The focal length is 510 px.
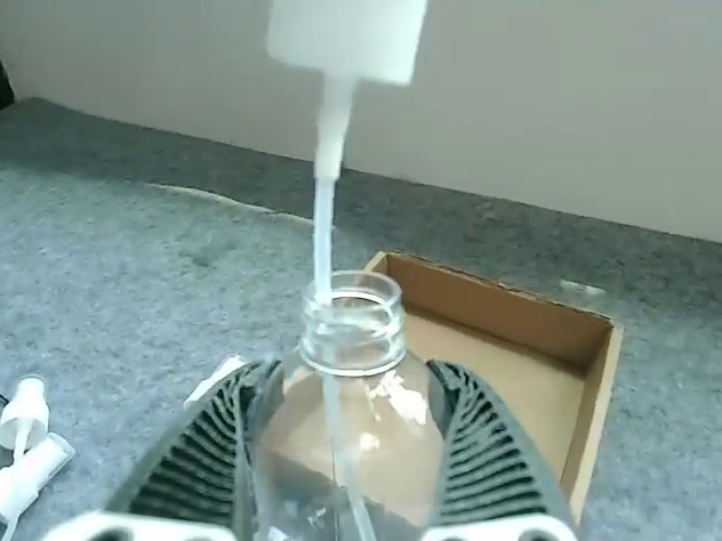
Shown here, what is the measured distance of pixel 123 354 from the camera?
338 millimetres

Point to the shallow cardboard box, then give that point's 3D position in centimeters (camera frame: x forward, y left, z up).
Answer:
[507,303], at (32.0, -9.2, -2.0)

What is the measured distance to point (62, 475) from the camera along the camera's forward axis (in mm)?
275

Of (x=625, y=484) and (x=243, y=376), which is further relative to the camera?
(x=625, y=484)

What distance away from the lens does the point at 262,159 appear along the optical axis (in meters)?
0.540

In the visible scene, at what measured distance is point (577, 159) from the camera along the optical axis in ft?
1.385

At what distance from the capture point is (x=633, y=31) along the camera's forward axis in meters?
0.353

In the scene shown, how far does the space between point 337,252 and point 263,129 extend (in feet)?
0.657

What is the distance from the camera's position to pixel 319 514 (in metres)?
0.097

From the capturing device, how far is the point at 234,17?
0.480 meters

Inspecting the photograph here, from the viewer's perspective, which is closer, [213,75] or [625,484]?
[625,484]

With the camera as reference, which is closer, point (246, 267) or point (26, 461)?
point (26, 461)

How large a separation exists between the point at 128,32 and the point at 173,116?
3.60 inches

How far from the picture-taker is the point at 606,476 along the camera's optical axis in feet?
0.868

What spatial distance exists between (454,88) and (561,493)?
0.399m

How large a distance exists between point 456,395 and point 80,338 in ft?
1.051

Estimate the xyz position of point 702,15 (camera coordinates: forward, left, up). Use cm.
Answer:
(33.0, -22.3, 16.7)

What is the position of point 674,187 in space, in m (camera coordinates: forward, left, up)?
(0.403, -0.248, 0.065)
